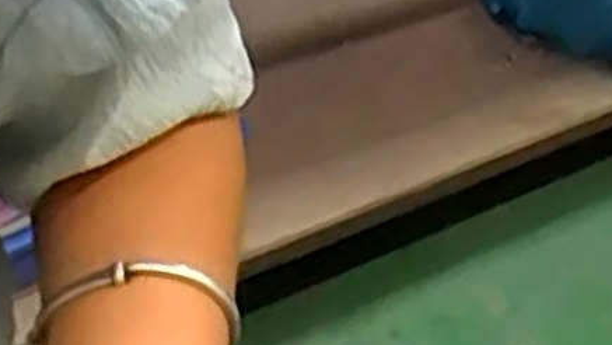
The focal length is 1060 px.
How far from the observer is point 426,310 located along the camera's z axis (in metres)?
1.202

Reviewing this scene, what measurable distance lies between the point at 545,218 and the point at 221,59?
37.85 inches

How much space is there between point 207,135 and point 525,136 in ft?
2.762

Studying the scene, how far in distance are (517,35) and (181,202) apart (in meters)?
0.942

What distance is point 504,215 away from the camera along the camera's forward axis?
126.6cm

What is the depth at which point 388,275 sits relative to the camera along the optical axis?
124.8 centimetres

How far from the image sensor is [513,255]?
4.090 feet

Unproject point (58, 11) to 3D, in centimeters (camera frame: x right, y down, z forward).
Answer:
(-6.0, -3.9, 27.8)

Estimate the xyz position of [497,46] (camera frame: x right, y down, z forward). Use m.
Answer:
(0.227, -0.149, 1.248)

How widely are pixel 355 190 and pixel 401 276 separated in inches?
5.11

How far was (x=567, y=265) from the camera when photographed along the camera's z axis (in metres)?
1.249

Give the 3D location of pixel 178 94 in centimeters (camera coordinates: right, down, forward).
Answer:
(-4.1, -2.5, 36.4)

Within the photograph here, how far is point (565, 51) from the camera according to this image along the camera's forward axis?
1193mm

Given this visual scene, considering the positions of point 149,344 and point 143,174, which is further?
point 143,174

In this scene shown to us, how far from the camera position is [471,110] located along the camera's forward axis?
121.0 cm

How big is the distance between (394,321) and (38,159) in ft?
2.927

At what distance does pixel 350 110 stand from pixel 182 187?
0.876 metres

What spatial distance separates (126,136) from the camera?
0.348 metres

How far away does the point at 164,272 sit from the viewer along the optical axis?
13.16 inches

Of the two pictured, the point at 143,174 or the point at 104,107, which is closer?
the point at 104,107
